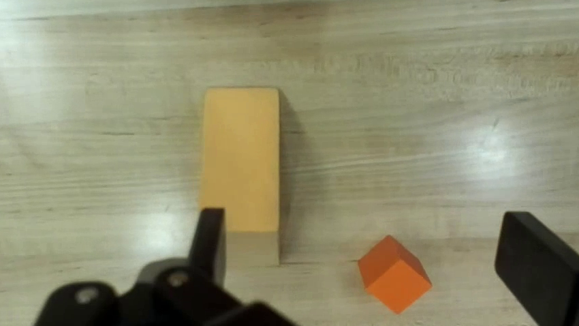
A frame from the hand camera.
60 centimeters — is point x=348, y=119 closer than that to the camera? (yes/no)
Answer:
Yes
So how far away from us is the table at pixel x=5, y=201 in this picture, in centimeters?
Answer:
27.7 centimeters
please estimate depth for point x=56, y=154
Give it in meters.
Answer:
0.268 meters
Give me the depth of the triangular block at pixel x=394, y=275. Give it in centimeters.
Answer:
27.0 centimeters
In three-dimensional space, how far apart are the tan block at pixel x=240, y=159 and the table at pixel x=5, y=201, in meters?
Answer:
0.143 meters
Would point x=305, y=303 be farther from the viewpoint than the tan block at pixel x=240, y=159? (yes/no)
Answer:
Yes
